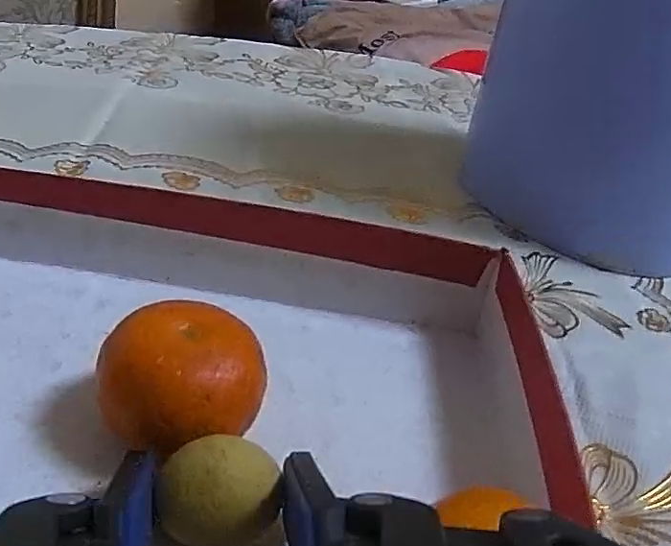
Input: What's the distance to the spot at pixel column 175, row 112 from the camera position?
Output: about 0.398 metres
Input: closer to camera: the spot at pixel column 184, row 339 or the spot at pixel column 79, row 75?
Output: the spot at pixel column 184, row 339
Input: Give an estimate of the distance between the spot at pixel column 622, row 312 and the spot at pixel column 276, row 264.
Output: about 0.158 metres
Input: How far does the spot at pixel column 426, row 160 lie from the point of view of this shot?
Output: about 0.399 metres
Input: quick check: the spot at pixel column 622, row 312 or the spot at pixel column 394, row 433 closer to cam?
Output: the spot at pixel column 394, row 433
